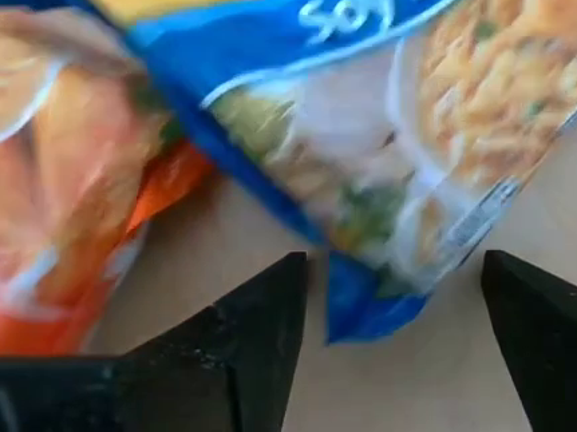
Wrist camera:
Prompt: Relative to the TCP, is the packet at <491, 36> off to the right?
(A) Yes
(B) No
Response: A

